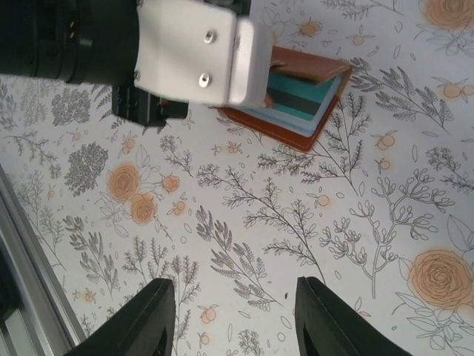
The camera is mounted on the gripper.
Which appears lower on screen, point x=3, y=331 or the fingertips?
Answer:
point x=3, y=331
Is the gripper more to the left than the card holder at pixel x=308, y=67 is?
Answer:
yep
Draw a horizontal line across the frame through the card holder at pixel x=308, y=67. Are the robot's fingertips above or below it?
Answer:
below
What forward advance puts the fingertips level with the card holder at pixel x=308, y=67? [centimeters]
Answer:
approximately 19.2 centimeters
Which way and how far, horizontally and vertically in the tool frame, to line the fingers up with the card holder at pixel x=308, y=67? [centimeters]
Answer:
5.2 centimeters to the right and 4.5 centimeters up
